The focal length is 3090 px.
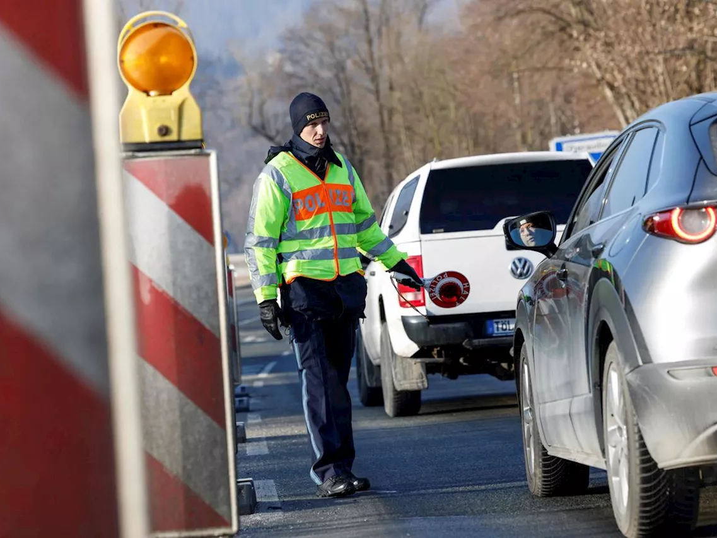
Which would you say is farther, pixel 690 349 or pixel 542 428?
pixel 542 428

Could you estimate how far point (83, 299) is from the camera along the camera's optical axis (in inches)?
141

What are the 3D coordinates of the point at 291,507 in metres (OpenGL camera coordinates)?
(-0.32, -1.13, -14.69)

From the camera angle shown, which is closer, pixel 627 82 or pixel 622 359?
pixel 622 359

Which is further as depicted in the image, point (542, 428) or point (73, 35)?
point (542, 428)

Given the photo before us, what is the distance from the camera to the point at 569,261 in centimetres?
1238

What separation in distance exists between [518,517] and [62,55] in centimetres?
948

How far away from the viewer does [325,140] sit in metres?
15.9

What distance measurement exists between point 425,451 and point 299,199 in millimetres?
3600

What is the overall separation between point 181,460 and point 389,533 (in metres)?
5.85

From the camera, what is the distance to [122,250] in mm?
3654

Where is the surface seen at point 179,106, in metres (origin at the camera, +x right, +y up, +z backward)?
(-0.42, 0.38, -7.20)

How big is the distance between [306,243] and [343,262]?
0.29 m

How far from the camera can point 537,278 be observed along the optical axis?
14.1m

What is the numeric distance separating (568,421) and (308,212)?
3.68 meters

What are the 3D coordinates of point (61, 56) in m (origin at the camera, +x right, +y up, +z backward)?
(-0.35, 0.25, -3.66)

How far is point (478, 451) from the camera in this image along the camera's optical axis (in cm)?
1842

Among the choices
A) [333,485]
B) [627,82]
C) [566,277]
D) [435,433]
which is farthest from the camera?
[627,82]

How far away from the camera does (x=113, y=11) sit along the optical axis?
3.67 m

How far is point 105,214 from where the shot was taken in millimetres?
3607

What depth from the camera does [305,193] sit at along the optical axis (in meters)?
15.7

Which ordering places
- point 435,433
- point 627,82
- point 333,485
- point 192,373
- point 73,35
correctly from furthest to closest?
1. point 627,82
2. point 435,433
3. point 333,485
4. point 192,373
5. point 73,35

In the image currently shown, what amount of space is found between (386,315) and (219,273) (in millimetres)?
17157
